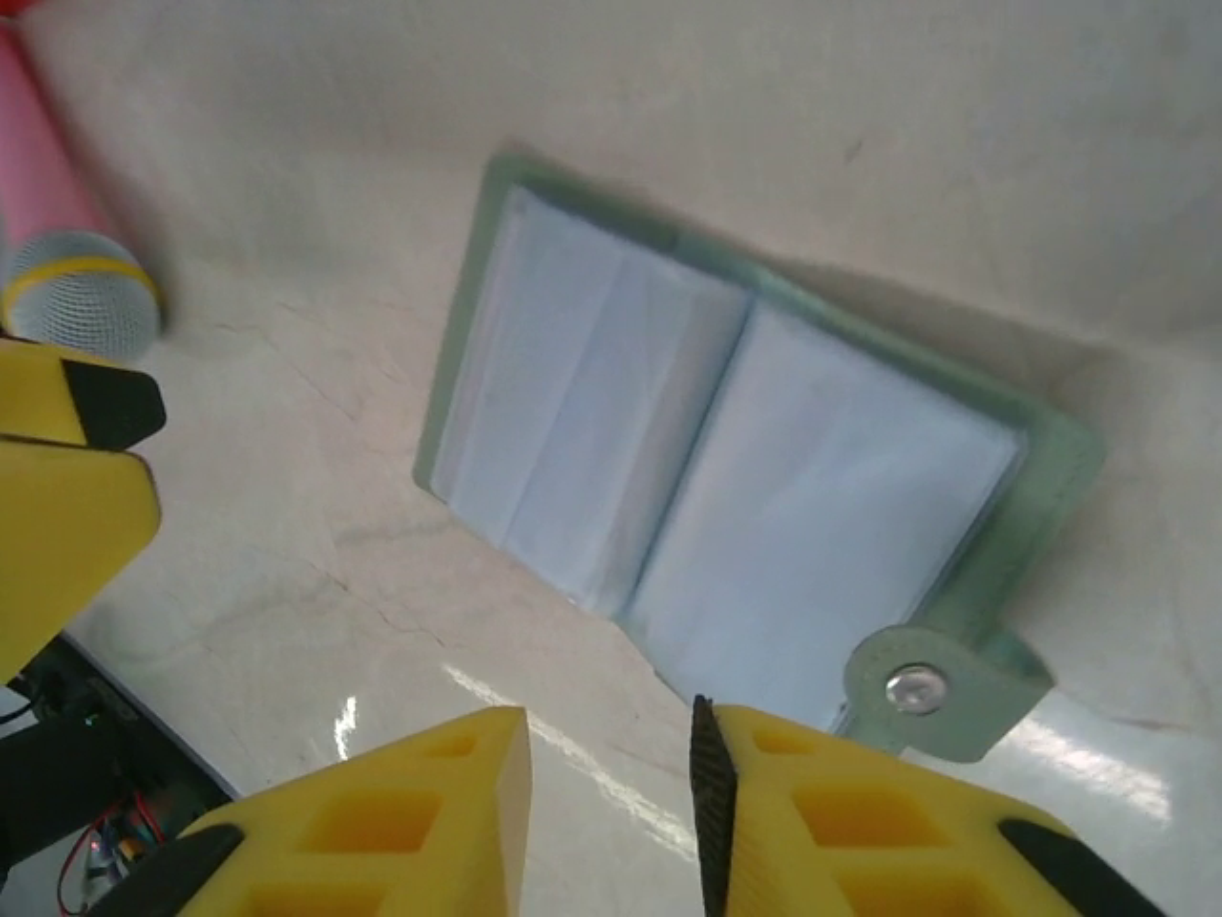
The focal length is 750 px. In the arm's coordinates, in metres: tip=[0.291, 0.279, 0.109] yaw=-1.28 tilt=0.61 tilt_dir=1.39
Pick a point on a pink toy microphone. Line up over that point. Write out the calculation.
Pink toy microphone: at (73, 287)
Going straight down, the gripper lands at: (812, 559)
Offset right in the image: about -0.270 m
Offset up in the image: about 0.064 m
Image right, in the arm's axes = (cos(yaw), sin(yaw)) = (cos(-1.28), sin(-1.28)) = (0.287, -0.958)
Image up, in the arm's axes = (-sin(yaw), cos(yaw)) = (0.958, 0.287)
Move = offset right * image right + offset up * image up = -0.270 * (0.287, -0.958) + 0.064 * (0.958, 0.287) = (-0.016, 0.277) m
Goal = tip + move = (0.291, 0.279) + (-0.016, 0.277) = (0.275, 0.556) m
Distance to move = sqrt((-0.016)^2 + 0.277^2) = 0.277 m
Lined up to begin with (within 0.02 m)? 0.277 >= 0.02, so no
